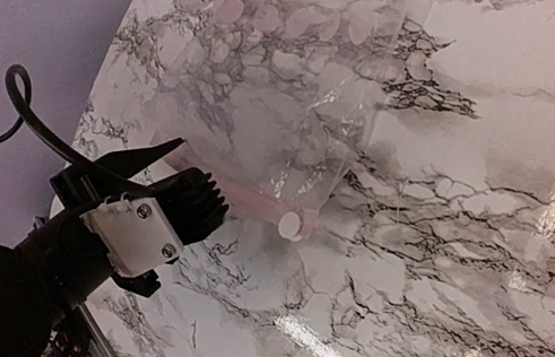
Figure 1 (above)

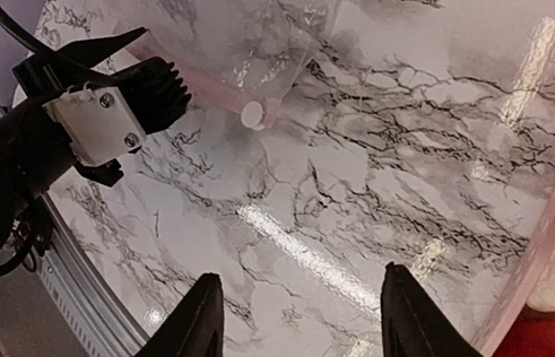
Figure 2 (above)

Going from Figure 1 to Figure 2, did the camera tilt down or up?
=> Down
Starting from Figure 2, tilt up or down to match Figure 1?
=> Up
